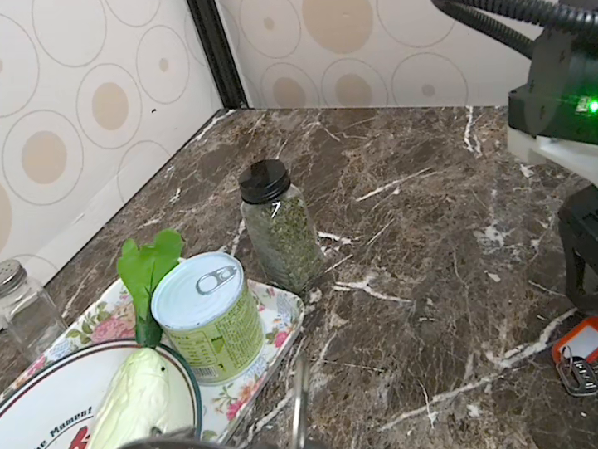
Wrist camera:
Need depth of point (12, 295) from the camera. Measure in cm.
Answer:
Around 48.3 centimetres.
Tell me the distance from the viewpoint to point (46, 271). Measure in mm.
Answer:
Around 649 millimetres.
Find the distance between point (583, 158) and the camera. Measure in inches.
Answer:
Around 10.6 inches.
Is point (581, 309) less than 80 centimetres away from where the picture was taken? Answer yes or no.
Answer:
Yes.
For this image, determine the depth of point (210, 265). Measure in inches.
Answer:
Around 17.8 inches.
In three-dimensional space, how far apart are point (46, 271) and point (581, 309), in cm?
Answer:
Around 54.8 centimetres.
